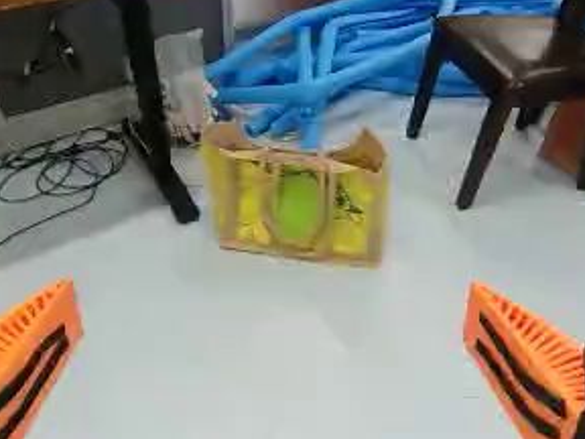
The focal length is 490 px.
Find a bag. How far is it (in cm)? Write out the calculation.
Location: (281, 202)
Opposite edges: (209, 188), (383, 199)
Size in the image = sqrt((383 - 209)**2 + (199 - 188)**2) = 174 px
Actual size ~ 46.1 cm
Depth = focal length * actual size / size in the image = 490 * 46.1 / 174 = 129.8 cm
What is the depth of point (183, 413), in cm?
101.0
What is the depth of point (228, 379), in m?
1.066
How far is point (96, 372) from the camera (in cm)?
107.4
